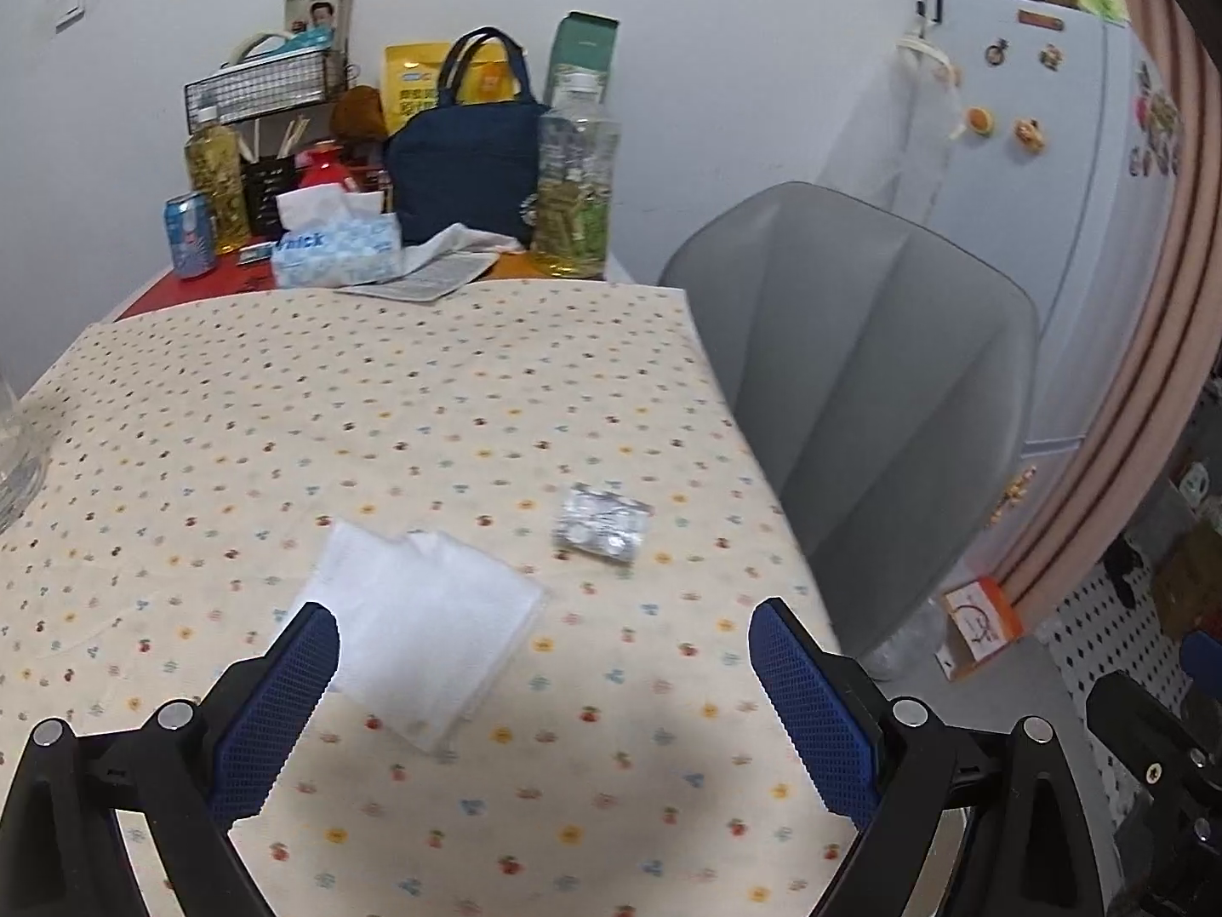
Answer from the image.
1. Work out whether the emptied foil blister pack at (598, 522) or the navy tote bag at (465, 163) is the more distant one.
navy tote bag
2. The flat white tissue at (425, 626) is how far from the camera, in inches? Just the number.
8.7
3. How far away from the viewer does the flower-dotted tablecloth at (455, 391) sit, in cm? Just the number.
37.3
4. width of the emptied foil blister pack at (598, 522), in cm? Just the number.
4.1
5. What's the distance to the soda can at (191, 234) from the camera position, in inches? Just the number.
20.6
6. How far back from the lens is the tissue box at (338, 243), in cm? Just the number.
48.6
